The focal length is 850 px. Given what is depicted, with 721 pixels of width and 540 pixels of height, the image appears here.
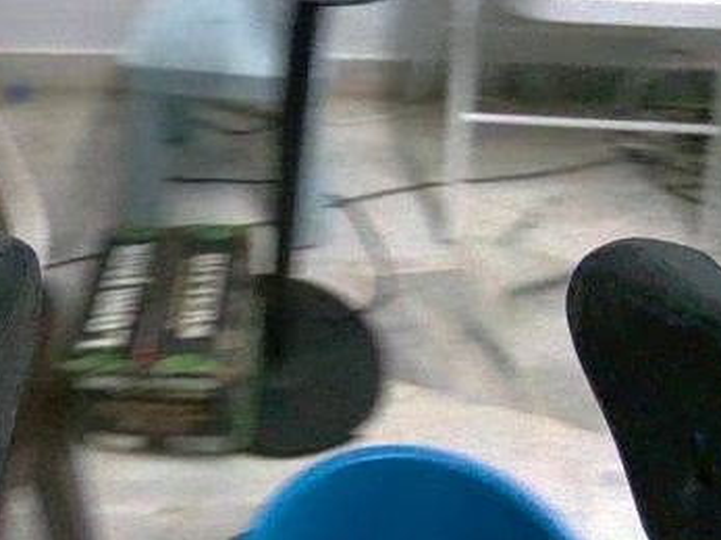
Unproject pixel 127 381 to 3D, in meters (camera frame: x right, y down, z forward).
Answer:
(-0.236, 0.113, 0.840)

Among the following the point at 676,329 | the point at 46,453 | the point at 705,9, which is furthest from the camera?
the point at 705,9

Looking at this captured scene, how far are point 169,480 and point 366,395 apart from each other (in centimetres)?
24.8

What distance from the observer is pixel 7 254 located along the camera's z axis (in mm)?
88

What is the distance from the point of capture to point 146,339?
0.859m

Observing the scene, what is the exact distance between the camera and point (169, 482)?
90.9 centimetres

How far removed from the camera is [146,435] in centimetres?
89.5

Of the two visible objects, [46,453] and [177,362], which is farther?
[177,362]

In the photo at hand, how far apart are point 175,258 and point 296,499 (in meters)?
0.368

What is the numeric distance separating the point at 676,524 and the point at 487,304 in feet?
3.577

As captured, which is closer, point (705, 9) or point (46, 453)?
point (46, 453)

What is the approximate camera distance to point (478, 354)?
109.9 centimetres

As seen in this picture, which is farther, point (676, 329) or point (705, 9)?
point (705, 9)

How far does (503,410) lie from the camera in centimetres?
104.0

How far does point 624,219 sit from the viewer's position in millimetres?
1337

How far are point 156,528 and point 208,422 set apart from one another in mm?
121

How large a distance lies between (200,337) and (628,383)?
79.5cm

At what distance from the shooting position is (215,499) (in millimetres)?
903

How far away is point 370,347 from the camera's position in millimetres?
1062

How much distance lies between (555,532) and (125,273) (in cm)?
51.7

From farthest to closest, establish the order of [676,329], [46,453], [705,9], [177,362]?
[705,9]
[177,362]
[46,453]
[676,329]

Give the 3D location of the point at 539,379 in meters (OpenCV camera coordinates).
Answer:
(0.215, 0.134, 1.083)

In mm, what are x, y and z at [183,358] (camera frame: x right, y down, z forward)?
(-180, 90, 847)
